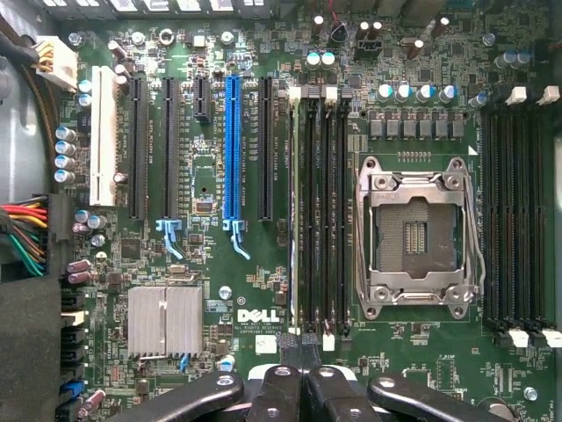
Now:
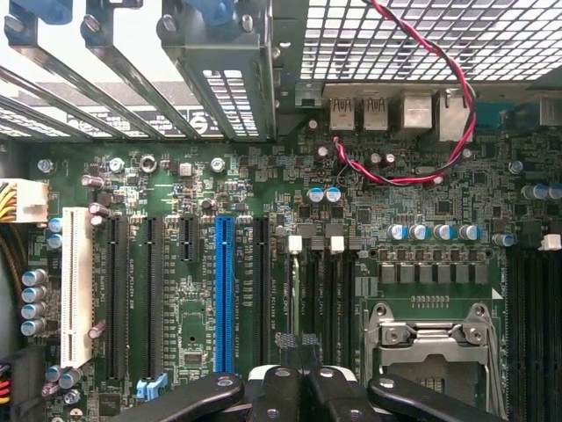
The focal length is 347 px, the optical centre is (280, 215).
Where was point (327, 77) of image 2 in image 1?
out of view
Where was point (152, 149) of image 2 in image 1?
[169, 25]
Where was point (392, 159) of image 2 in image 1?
[378, 26]
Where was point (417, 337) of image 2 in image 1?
[402, 182]
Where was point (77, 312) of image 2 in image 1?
[104, 159]
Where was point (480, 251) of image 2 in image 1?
[458, 112]
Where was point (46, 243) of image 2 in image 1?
[76, 105]
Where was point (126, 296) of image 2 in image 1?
[146, 151]
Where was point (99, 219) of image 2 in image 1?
[124, 79]
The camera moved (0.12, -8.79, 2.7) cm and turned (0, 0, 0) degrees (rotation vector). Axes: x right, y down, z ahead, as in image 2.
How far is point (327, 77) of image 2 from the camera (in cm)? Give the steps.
In image 1: out of view, so can't triangulate
Estimated depth ≈ 16.1 cm
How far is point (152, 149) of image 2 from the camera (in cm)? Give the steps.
In image 1: (169, 25)
Lens distortion: small
Without the rotation = (169, 25) rotated by (0, 0, 0) degrees = (169, 25)
Parallax in y = 25 - 149 = -124 px
Pixels from centre = 25 - 215 = -190 px
Depth = (focal length × move down - pixels from centre × move ahead) / parallax = (347 × (-8.79) - (-190) × 2.7) / (-124) = (-3050.13 - (-513)) / (-124) = -2537.13 / (-124) = 20.5 cm
